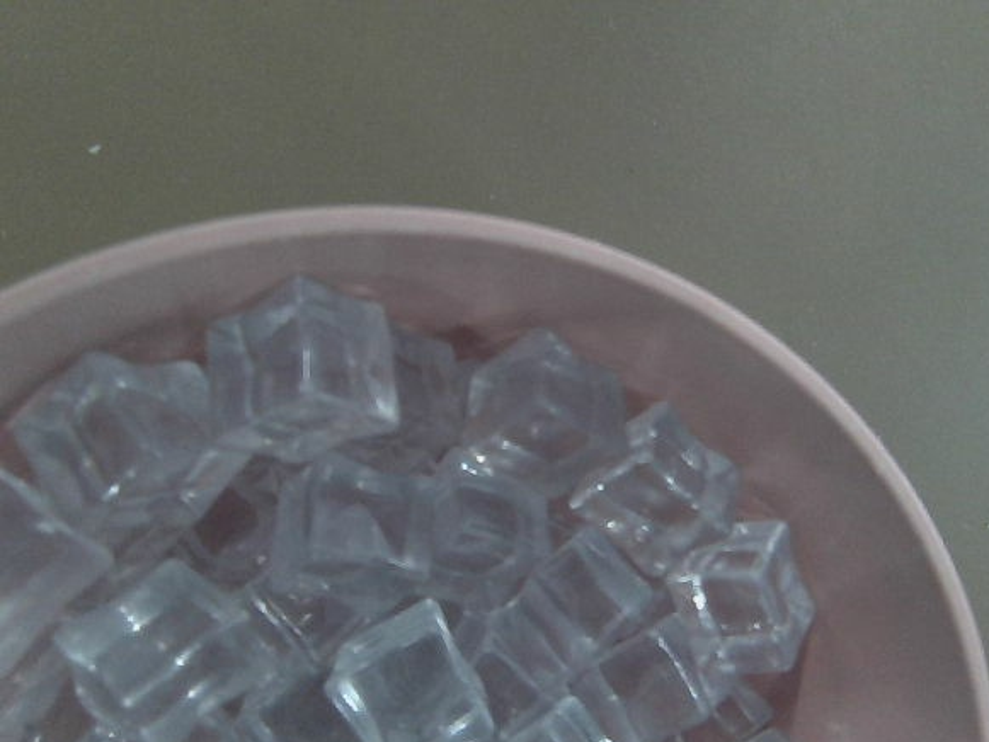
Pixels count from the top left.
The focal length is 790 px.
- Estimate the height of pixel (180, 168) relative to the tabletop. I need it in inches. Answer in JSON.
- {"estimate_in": 0.0}
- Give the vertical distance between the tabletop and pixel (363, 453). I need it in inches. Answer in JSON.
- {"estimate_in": 2.3}
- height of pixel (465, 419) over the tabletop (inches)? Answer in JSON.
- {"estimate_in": 2.4}
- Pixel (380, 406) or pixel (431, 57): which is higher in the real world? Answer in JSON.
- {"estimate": "pixel (380, 406)"}
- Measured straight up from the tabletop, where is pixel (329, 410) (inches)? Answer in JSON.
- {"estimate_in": 3.2}
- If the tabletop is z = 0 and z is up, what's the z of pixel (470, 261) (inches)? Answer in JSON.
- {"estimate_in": 3.5}
